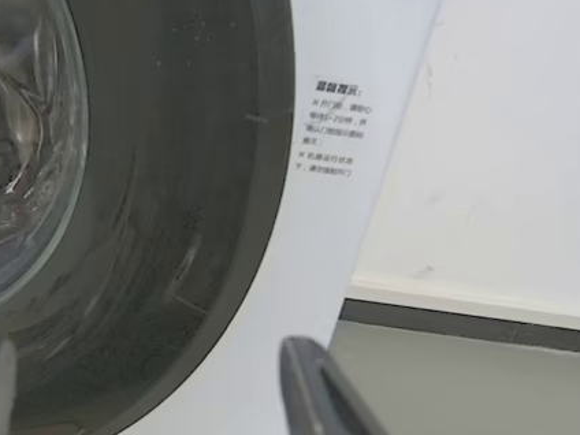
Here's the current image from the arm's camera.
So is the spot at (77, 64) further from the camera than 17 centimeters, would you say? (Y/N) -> Y
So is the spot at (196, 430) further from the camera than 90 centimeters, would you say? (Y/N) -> N
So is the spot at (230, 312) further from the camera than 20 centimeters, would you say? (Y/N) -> Y
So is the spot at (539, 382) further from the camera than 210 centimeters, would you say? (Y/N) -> N
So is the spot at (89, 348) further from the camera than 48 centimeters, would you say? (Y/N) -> N
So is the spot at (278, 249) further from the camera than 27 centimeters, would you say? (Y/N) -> Y
